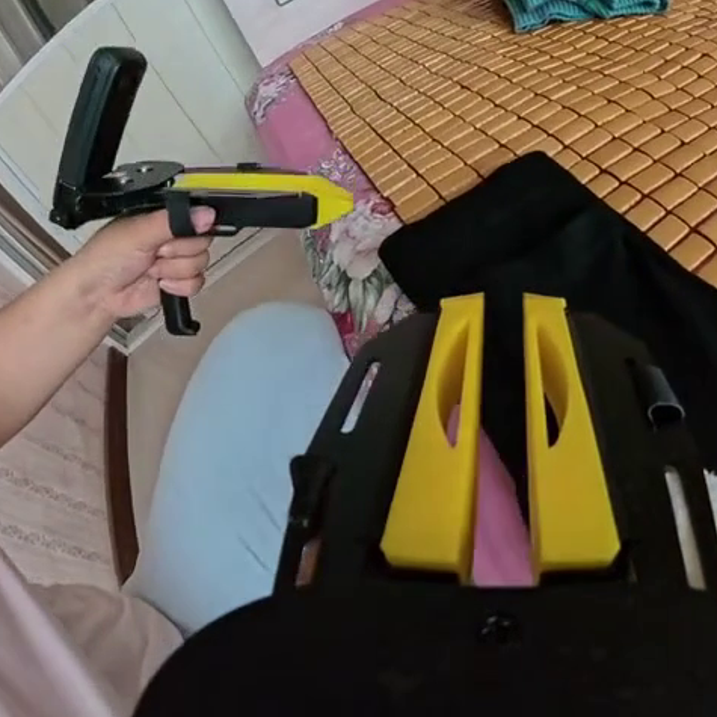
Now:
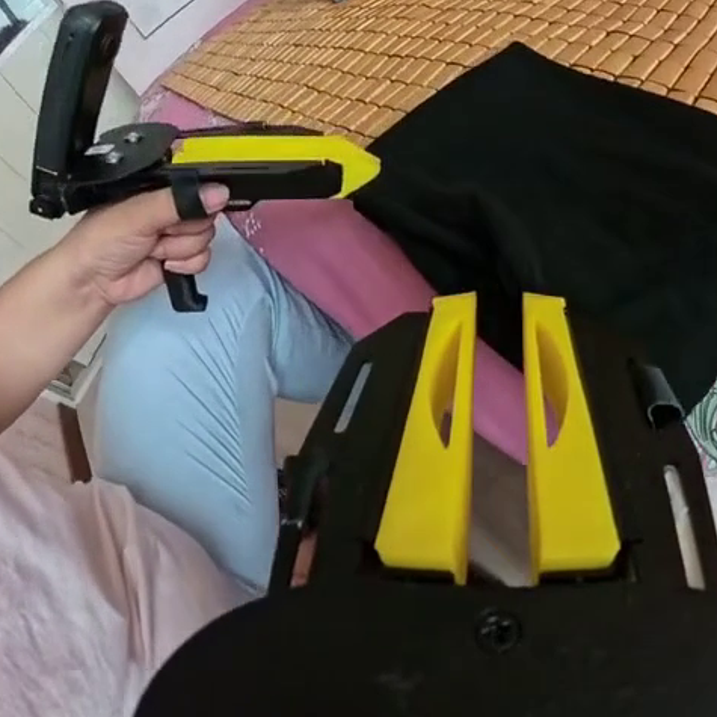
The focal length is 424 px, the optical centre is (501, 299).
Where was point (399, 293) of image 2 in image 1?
hidden
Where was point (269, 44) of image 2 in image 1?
[424, 67]
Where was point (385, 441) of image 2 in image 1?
on the gripper
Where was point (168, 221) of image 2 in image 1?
moved
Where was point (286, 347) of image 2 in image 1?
hidden
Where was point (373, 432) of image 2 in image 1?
on the gripper
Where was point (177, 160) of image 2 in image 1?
moved
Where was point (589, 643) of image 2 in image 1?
on the gripper
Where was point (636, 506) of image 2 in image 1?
on the gripper
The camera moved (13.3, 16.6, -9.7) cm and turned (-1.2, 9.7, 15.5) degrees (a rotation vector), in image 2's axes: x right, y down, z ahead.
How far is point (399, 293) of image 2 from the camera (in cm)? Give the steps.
Match in image 1: hidden, so can't triangulate
Depth by eye ≈ 30.4 cm
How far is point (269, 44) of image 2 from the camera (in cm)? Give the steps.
Match in image 1: (424, 67)
Lens distortion: too large to triangulate
Depth by eye ≈ 64.5 cm
